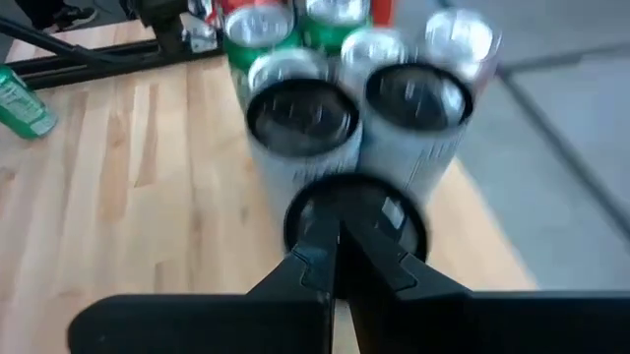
distance camera to point column 379, row 166: 0.168 meters
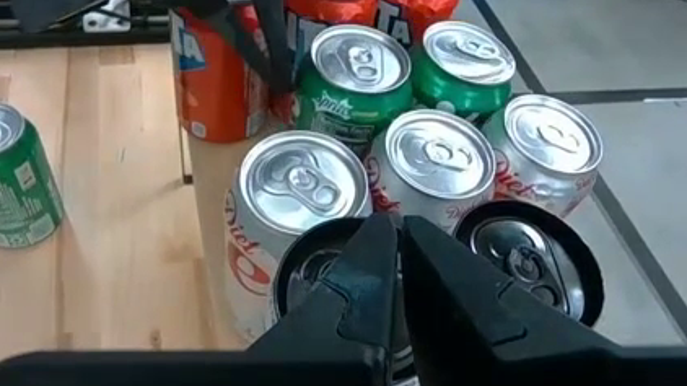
distance camera to point column 601, row 246: 1.638 meters
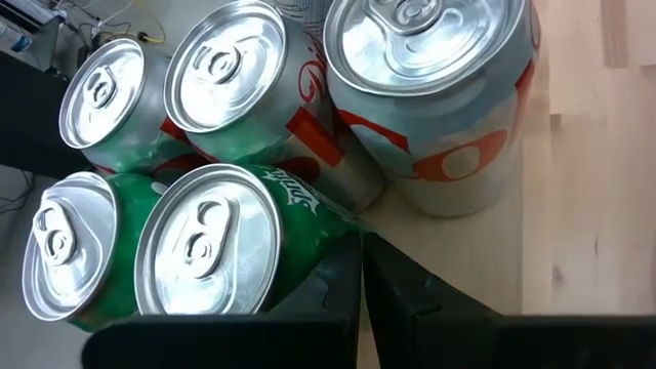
distance camera to point column 144, row 76: 0.134 meters
